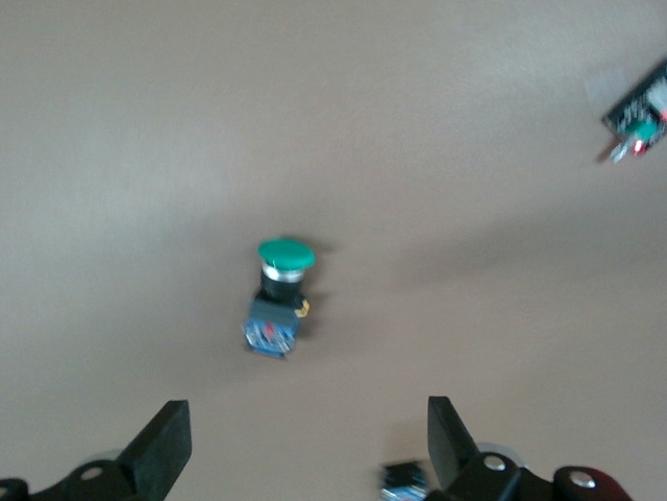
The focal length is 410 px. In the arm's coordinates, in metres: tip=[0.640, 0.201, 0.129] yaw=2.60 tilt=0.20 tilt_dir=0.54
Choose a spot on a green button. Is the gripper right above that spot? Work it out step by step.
Green button: at (286, 255)
Spot straight below the gripper: (340, 290)
Gap right in the picture ~ -0.034 m
Gap up in the picture ~ 0.033 m
Picture right, in the arm's axes = (cos(yaw), sin(yaw)) = (cos(2.60), sin(2.60)) = (-0.857, 0.516)
Picture up, in the arm's axes = (-sin(yaw), cos(yaw)) = (-0.516, -0.857)
Move = gap right * picture right + gap up * picture up = -0.034 * (-0.857, 0.516) + 0.033 * (-0.516, -0.857) = (0.012, -0.046) m
Target = tip + move = (0.640, 0.201) + (0.012, -0.046) = (0.652, 0.155) m
Distance to move = sqrt(0.012**2 + (-0.046)**2) = 0.048 m
Lined up (within 0.02 m)? 0.048 >= 0.02, so no
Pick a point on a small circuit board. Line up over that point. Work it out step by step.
Small circuit board: at (638, 119)
Spot straight below the gripper: (340, 290)
Gap right in the picture ~ 0.186 m
Gap up in the picture ~ 0.114 m
Picture right, in the arm's axes = (cos(yaw), sin(yaw)) = (cos(2.60), sin(2.60)) = (-0.857, 0.516)
Picture up, in the arm's axes = (-sin(yaw), cos(yaw)) = (-0.516, -0.857)
Move = gap right * picture right + gap up * picture up = 0.186 * (-0.857, 0.516) + 0.114 * (-0.516, -0.857) = (-0.218, -0.002) m
Target = tip + move = (0.640, 0.201) + (-0.218, -0.002) = (0.422, 0.199) m
Distance to move = sqrt((-0.218)**2 + (-0.002)**2) = 0.218 m
Already lined up (within 0.02 m)? 0.218 >= 0.02, so no
